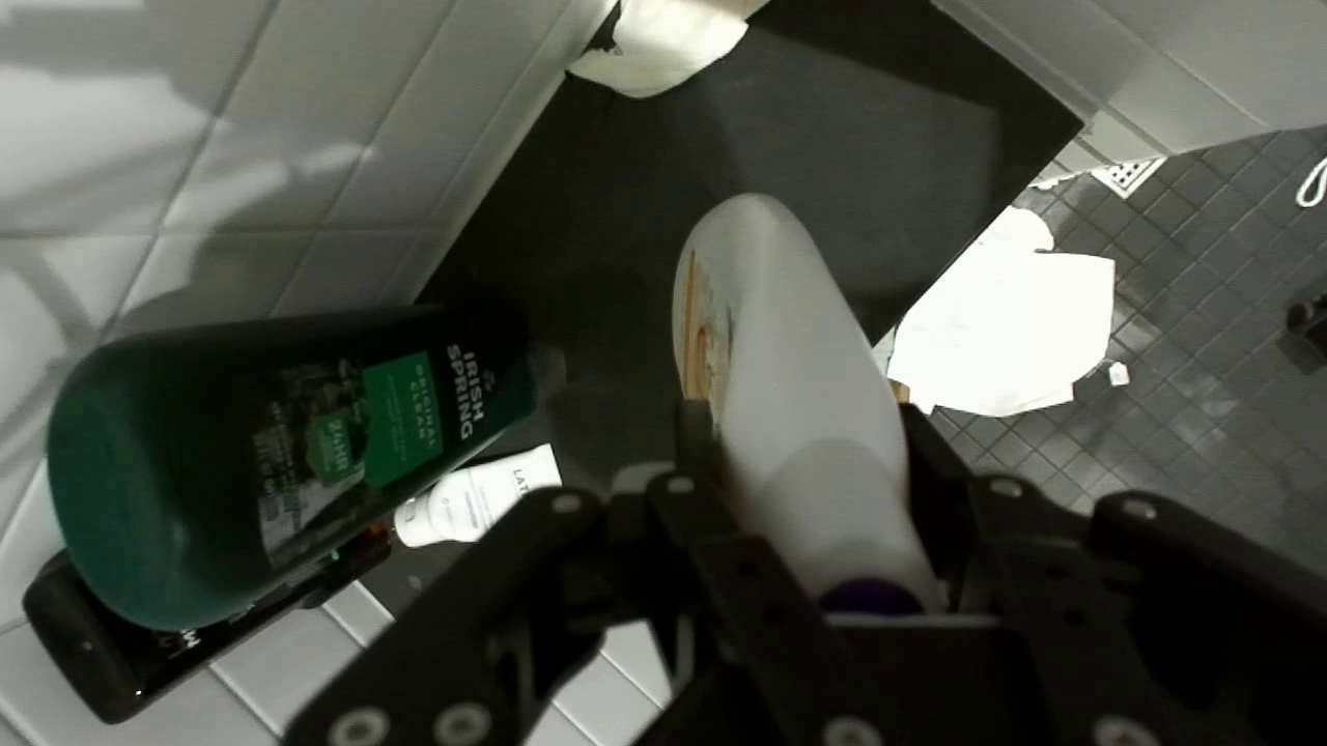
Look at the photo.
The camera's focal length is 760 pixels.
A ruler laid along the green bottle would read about 174 millimeters.
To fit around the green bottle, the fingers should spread 82 millimeters.
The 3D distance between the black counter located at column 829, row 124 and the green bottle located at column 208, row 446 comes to 283 millimeters.
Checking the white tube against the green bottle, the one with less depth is the green bottle.
